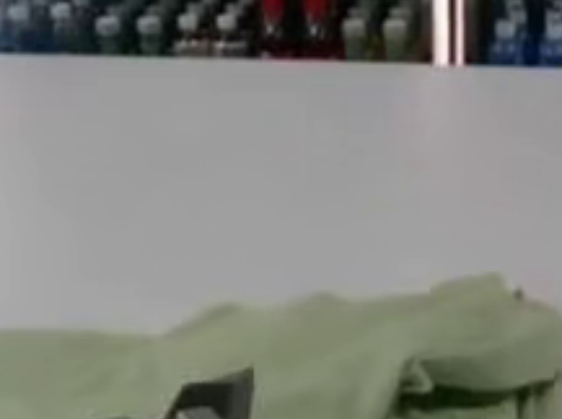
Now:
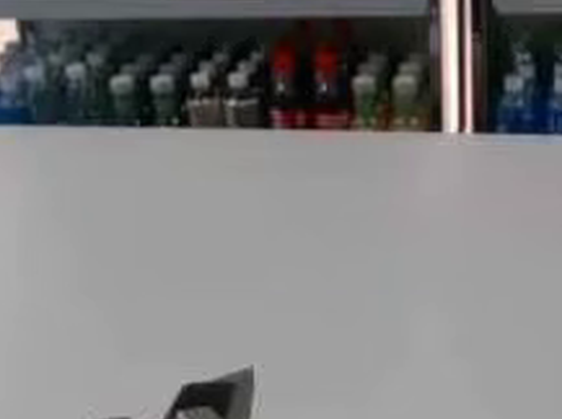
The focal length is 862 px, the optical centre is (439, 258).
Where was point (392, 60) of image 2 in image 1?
[382, 4]
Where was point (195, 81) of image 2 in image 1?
[183, 23]
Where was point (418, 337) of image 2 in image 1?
[411, 260]
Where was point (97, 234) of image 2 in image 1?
[90, 161]
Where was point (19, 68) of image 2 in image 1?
[2, 8]
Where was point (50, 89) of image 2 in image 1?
[35, 29]
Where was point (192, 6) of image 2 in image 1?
out of view
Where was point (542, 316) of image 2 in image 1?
[533, 242]
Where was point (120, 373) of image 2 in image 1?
[118, 292]
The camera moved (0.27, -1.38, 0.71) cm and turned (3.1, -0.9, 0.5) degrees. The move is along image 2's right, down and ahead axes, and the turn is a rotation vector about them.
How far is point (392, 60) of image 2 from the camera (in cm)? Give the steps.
Same point in image 1: (382, 4)
Lens distortion: small
Without the rotation = (382, 4) rotated by (-3.1, 0.9, -0.5) degrees = (394, 55)
Parallax in y = 55 − 60 = -5 px, too small to triangulate
Depth ≈ 154.8 cm
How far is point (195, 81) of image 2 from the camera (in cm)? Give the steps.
Same point in image 1: (183, 23)
Lens distortion: small
Without the rotation = (183, 23) rotated by (-3.1, 0.9, -0.5) degrees = (199, 75)
Parallax in y = 75 − 81 = -6 px, too small to triangulate
Depth ≈ 147.7 cm
